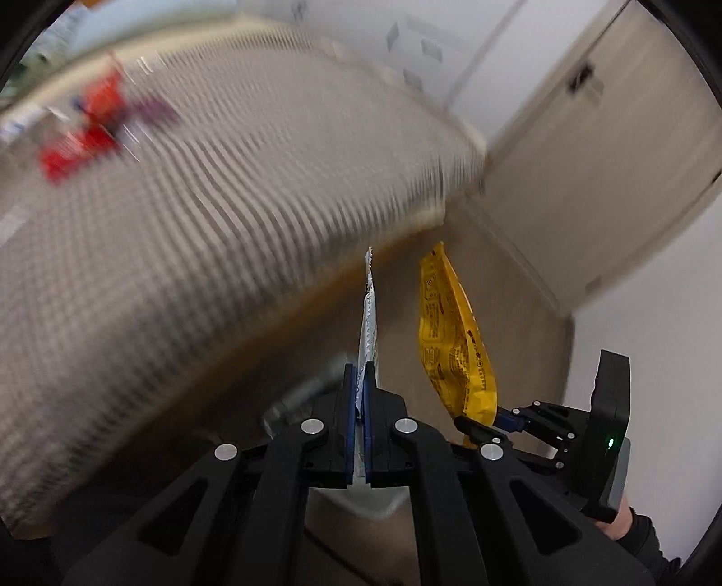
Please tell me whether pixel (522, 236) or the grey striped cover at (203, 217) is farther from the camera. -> pixel (522, 236)
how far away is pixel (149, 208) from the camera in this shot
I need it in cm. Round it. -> 17
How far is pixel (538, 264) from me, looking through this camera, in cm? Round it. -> 118
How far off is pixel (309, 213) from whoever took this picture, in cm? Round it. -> 25
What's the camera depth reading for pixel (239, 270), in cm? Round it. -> 20
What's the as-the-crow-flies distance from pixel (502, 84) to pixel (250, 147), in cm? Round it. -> 124
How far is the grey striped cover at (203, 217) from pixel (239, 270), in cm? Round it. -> 6
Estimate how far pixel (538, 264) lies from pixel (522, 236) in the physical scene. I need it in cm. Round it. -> 16
